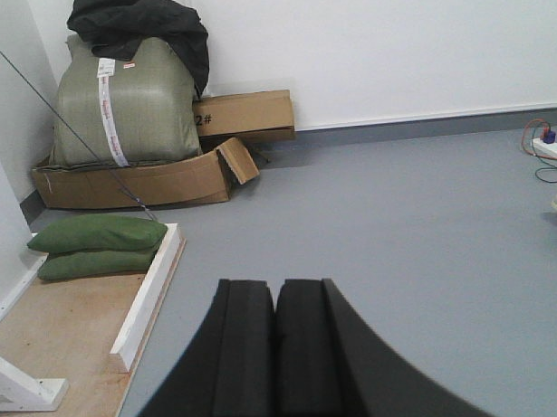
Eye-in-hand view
What is the distance between the camera and pixel (268, 366)? (in m) Just the number. -> 0.10
please estimate depth for pixel (176, 30)
(in m) Just the number. -> 1.99
Estimate how far from the lens pixel (331, 232) is. (in m) Just the number. -> 1.76
Pixel (133, 297) and pixel (535, 191): which is further from the camera? -> pixel (535, 191)
Quick one: depth of pixel (41, 301)? (in m) Just the number. -> 1.58
